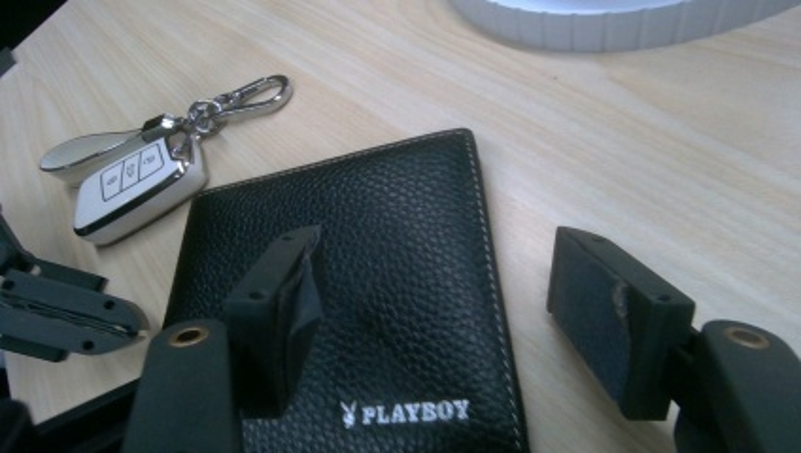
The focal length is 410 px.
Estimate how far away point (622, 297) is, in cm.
6.9
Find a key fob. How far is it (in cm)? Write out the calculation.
Location: (142, 184)
Edge pixels: (73, 228), (199, 145)
Size in pixels = sqrt((199 - 73)**2 + (228 - 145)**2) = 151 px
Actual size ~ 6.8 cm
Distance from the camera = focal length * actual size / size in pixels = 410 * 6.8 / 151 = 18.5 cm
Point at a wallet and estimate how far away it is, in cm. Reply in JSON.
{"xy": [410, 389], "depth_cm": 10.5}
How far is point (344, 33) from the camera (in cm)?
20.3
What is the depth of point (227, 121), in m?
0.208
